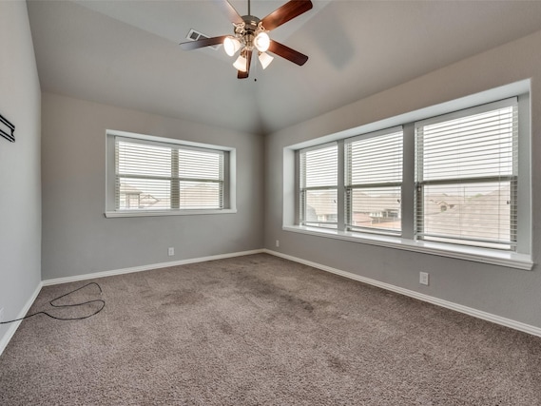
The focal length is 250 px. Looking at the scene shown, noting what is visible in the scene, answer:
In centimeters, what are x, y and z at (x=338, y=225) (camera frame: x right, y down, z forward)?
(116, 39, 421)

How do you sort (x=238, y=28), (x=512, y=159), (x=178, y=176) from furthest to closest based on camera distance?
(x=178, y=176)
(x=512, y=159)
(x=238, y=28)

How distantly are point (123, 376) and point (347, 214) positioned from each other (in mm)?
3464

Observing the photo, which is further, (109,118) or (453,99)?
(109,118)

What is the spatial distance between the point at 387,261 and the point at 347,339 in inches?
57.8

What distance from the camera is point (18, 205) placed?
231cm

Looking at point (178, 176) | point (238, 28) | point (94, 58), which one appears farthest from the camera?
point (178, 176)

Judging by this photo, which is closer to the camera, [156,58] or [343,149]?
[156,58]

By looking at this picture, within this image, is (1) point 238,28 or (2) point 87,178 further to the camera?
(2) point 87,178

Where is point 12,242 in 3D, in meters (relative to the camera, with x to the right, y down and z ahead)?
(-2.18, 0.34, 2.15)

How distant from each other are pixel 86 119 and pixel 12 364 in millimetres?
3019

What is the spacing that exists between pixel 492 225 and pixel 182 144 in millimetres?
4529

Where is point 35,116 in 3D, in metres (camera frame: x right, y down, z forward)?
(-2.75, -1.01, 2.98)

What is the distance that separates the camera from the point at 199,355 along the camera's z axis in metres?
1.83

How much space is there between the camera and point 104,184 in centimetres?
368

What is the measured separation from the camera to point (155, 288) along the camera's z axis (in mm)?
3208

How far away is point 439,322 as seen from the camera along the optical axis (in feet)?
7.47

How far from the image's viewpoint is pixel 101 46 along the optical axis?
9.83 ft

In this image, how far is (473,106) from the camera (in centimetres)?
268

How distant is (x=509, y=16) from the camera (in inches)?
79.4

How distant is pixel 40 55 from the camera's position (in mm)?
2937

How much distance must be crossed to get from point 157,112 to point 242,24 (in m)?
2.57

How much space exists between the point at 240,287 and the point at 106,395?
1.86 metres
